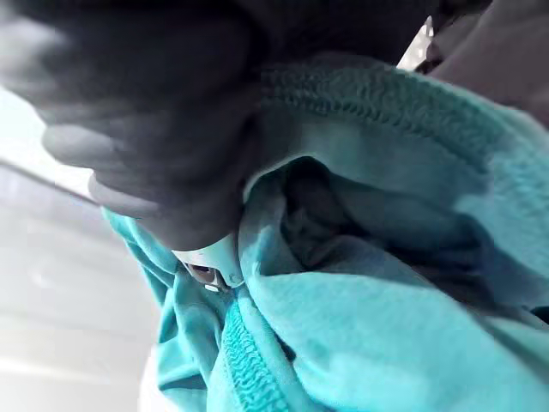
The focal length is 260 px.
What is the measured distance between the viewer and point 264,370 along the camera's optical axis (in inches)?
2.68

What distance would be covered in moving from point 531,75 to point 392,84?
0.115m

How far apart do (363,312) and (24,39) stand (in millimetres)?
85

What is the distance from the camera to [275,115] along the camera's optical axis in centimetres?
6.4

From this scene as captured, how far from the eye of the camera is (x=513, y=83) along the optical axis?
0.116 m

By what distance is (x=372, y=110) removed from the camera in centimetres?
6.1

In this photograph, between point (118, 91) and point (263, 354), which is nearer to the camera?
point (118, 91)

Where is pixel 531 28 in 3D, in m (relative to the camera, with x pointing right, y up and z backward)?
(0.126, 0.089, -0.118)

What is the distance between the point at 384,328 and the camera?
0.210 ft

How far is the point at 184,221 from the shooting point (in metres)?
0.070

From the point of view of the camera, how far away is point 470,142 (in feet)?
0.197

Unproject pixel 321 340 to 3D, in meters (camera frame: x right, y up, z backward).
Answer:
(0.014, -0.032, -0.067)

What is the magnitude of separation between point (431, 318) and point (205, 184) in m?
0.065

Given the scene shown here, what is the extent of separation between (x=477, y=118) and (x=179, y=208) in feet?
0.240

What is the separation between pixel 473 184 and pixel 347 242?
34 millimetres

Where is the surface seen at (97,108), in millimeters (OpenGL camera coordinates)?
(-33, 21, -50)

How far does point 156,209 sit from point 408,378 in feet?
0.249

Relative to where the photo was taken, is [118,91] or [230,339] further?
[230,339]

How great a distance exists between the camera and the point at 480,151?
0.060 metres

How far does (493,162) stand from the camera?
0.060m
